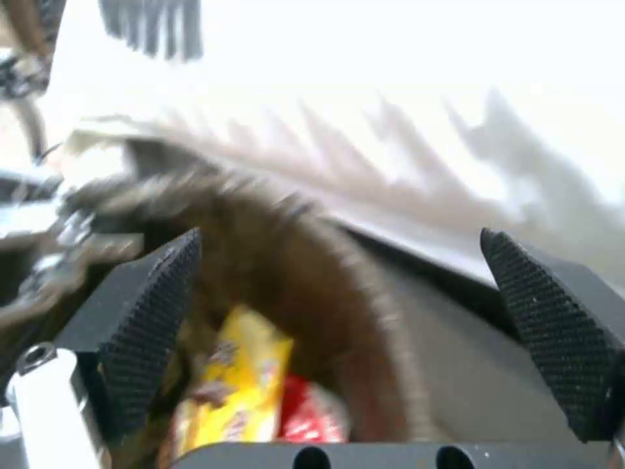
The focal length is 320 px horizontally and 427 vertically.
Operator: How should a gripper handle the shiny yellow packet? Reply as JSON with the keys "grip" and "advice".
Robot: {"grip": "gentle", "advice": "Pinch it lightly by an edge and lift slowly so the packaging is not crushed or torn."}
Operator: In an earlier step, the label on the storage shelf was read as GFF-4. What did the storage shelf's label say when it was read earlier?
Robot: The storage shelf's label said GFF-4.
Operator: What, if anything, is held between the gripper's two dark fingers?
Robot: Nothing, the fingers are open
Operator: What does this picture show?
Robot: A blurry close-up from a gripper with two dark textured fingers shows a brown rounded container holding yellow and red packets, next to a rumpled white surface.
Operator: What is the true 3D distance from the yellow wrapper @ column 243, row 378 to point column 202, row 103? Give it in cm. Round it.
Robot: 38 cm.
